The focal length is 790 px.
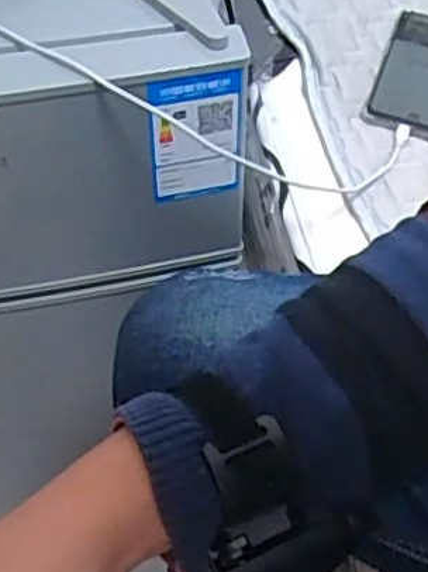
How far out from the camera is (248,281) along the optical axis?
469 millimetres

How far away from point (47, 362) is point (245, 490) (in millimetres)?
601

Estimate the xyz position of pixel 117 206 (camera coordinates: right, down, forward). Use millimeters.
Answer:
(-75, -61, 611)

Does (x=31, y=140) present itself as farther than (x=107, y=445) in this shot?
Yes

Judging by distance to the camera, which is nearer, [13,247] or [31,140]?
[31,140]

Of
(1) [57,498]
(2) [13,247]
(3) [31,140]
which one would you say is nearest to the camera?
(1) [57,498]

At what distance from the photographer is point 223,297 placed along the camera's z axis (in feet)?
1.501

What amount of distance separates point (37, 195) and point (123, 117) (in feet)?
0.309

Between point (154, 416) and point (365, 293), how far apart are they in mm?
112

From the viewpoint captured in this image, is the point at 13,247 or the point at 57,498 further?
the point at 13,247

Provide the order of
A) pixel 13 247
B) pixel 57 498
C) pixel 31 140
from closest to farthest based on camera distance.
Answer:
pixel 57 498 < pixel 31 140 < pixel 13 247

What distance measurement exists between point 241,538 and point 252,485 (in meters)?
0.026

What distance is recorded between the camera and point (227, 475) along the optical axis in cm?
32.0

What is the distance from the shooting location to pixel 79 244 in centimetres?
63.3

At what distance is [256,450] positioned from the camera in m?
0.327

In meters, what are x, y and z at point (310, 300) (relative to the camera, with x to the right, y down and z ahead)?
(0.044, 0.007, 0.369)

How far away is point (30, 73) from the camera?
523 mm

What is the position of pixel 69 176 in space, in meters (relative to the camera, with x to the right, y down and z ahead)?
(-0.106, -0.080, 0.579)

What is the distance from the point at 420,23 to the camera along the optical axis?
0.798 metres

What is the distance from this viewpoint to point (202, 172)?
1.987ft

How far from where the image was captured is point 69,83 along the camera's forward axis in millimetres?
518

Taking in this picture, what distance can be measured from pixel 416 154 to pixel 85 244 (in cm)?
29.9

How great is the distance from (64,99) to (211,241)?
7.59 inches
